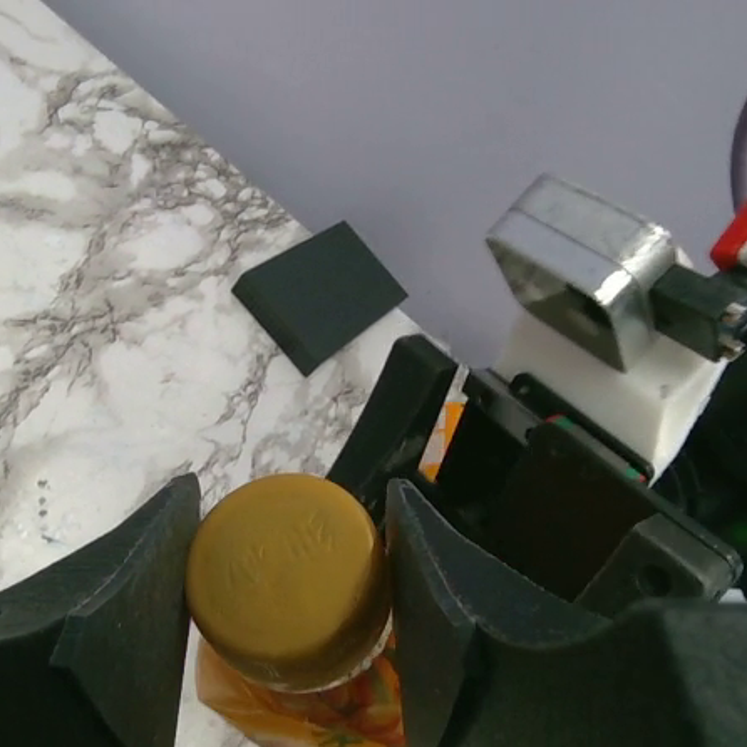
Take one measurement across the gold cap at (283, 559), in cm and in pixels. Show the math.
True span ≈ 4.2 cm
Edges: (273, 475), (299, 690)
Span in the image = √((299 − 273)² + (690 − 475)²) = 217 px
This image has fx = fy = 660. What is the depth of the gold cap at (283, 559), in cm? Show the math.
Distance = focal length × true span ÷ span in the image = 660 × 4.2 ÷ 217 = 12.8 cm
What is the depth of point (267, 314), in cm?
55.1
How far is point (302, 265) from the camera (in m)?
0.588
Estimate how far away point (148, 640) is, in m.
0.100
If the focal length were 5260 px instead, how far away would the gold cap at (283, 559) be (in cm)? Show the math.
Distance = focal length × true span ÷ span in the image = 5260 × 4.2 ÷ 217 = 101.8 cm
